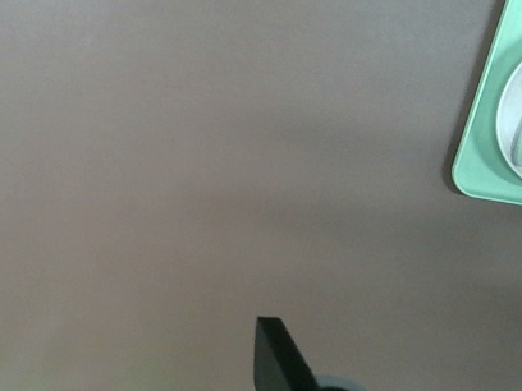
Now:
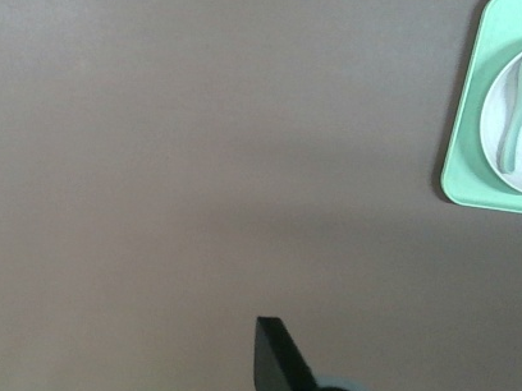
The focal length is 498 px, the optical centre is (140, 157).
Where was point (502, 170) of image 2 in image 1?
[515, 162]
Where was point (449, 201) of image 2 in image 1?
[459, 192]
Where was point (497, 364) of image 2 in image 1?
[496, 356]
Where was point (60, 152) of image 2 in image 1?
[63, 130]
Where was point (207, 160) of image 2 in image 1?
[214, 143]
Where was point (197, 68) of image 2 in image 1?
[207, 47]
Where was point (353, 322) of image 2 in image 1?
[355, 310]
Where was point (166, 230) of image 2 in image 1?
[169, 213]
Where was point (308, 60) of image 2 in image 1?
[322, 43]
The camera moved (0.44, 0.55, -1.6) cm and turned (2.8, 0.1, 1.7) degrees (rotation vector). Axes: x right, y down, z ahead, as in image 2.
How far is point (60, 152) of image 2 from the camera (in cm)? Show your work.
Same point in image 1: (63, 130)
Lens distortion: small
Without the rotation = (63, 130) rotated by (-2.8, -0.1, -1.7) degrees = (62, 157)
Disparity in y = 157 - 152 = 5 px, too small to triangulate
Depth by eye ≈ 63.8 cm
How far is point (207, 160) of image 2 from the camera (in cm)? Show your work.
Same point in image 1: (214, 143)
Lens distortion: small
Without the rotation = (214, 143) rotated by (-2.8, -0.1, -1.7) degrees = (213, 165)
Disparity in x = 213 - 207 = 6 px, too small to triangulate
Depth by eye ≈ 63.2 cm
